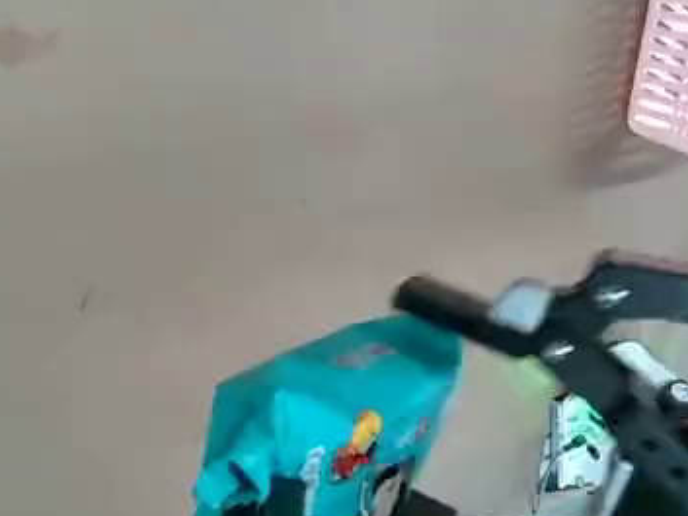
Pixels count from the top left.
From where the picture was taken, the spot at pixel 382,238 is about seventy-three centimetres away.
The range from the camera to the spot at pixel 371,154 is sixty-nine centimetres.
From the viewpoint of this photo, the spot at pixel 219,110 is fifty-nine centimetres away.
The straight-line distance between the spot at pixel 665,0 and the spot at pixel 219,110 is forty-nine centimetres.
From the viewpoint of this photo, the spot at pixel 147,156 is fifty-eight centimetres away.
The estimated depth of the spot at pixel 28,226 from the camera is fifty-five centimetres.
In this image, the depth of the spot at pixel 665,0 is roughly seventy-eight centimetres.
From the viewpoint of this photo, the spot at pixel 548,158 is eighty-one centimetres away.
